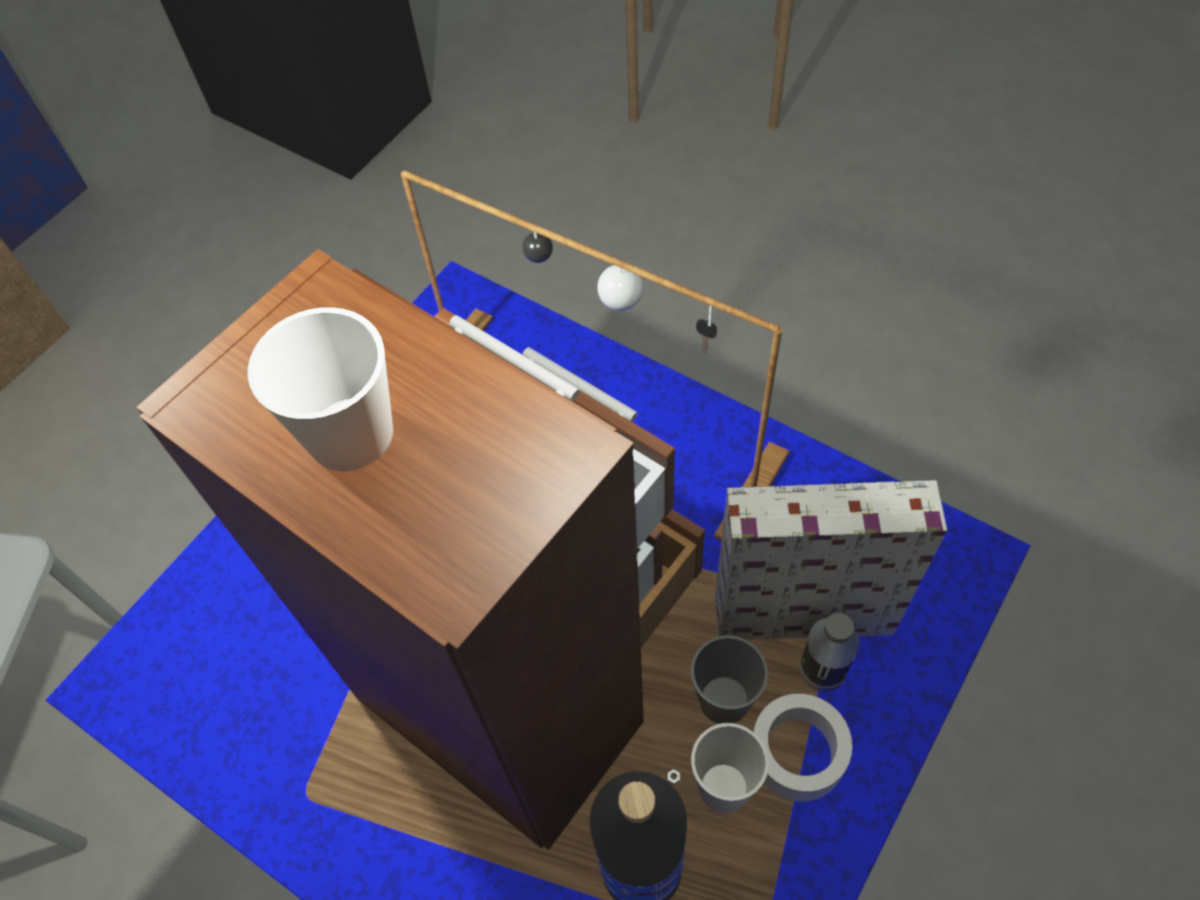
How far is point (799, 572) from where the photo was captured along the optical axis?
1109mm

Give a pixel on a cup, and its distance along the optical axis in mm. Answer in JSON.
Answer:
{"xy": [728, 766], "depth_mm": 1192}

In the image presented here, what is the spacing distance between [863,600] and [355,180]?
6.895ft

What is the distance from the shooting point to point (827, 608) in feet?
3.916

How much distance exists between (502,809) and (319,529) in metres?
0.554

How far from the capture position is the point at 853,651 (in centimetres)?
115.4

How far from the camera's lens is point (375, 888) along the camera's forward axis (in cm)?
114.6

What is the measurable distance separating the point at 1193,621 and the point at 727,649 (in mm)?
1359

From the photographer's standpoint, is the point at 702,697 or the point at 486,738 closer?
the point at 486,738

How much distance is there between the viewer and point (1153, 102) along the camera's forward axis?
283.6 cm

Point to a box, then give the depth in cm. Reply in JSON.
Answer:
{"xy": [824, 556], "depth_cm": 107.7}

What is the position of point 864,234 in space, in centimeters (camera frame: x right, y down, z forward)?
(66.4, -54.1, 264.0)

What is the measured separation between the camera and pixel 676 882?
1075 mm

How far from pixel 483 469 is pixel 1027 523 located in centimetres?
180.0

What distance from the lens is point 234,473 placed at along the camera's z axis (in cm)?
70.2

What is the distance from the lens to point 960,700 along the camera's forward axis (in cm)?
201.5

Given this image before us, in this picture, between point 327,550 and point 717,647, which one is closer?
point 327,550

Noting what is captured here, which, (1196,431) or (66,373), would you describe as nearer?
(1196,431)

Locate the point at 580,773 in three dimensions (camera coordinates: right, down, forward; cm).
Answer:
(-2.0, 33.5, 108.9)
